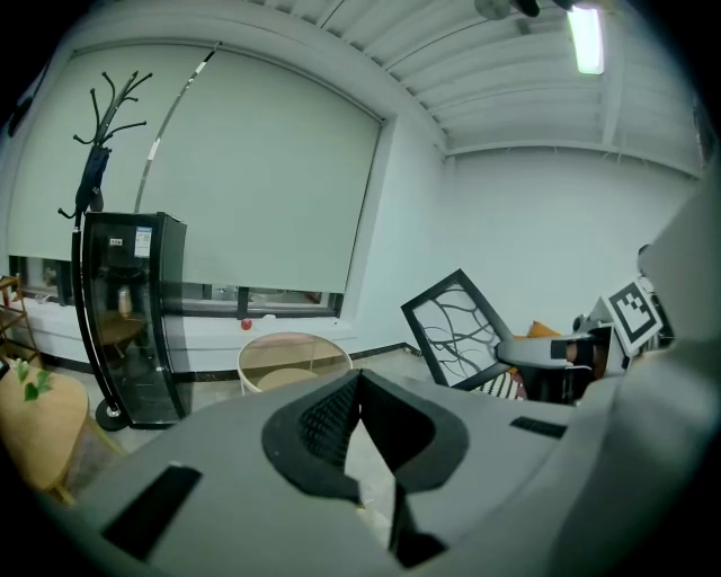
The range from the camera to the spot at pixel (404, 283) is 177.8 centimeters.
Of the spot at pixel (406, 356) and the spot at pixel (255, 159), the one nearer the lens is the spot at pixel (255, 159).
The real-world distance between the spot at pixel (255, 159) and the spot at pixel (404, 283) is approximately 171.4 centimeters.
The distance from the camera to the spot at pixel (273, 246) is 114.4 centimeters.
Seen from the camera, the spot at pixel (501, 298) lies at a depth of 142.4 centimeters.
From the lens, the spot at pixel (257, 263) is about 110.8 centimeters away.
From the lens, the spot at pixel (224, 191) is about 85.7 centimeters away.
